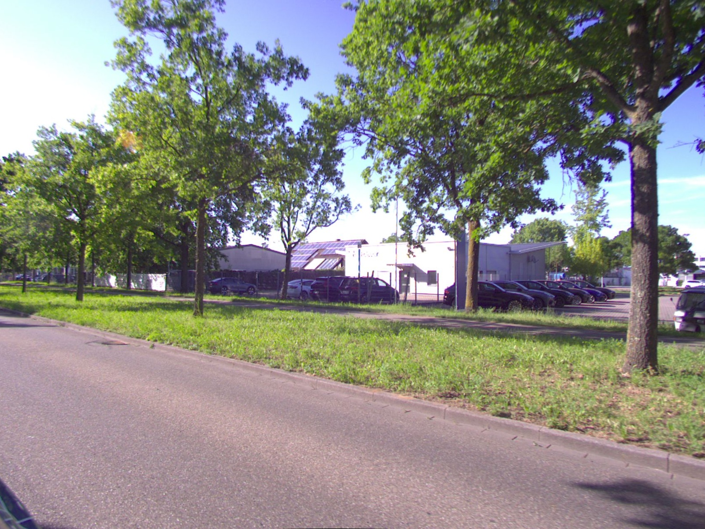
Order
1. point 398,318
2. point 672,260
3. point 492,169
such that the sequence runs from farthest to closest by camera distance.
point 672,260
point 398,318
point 492,169

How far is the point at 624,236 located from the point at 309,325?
69838 millimetres

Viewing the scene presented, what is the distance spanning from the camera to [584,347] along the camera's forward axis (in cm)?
822

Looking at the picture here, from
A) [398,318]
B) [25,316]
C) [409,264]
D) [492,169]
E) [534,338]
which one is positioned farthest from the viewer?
[409,264]

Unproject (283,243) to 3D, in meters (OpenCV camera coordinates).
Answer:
(-4.00, -1.20, 25.53)

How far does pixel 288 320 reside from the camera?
43.4 feet

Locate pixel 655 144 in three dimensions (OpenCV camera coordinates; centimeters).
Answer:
(416, -160, 619)

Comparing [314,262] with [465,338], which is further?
[314,262]

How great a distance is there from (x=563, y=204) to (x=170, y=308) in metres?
15.4

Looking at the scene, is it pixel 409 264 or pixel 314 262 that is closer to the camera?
pixel 409 264

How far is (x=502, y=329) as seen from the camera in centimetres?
1146

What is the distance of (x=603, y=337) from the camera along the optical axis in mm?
10001

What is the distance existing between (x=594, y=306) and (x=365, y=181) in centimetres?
2142

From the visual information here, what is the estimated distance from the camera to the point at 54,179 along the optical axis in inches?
827

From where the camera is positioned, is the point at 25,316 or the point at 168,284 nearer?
the point at 25,316

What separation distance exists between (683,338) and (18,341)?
1495 centimetres

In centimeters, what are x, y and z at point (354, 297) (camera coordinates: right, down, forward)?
(8, 184, 2521)

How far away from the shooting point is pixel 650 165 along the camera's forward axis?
6.16m

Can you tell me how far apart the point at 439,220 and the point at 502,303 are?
20.7 feet

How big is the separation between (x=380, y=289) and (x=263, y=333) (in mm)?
15287

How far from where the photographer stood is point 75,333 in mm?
11567

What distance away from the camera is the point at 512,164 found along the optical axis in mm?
8374

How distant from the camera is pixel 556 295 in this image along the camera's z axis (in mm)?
28338
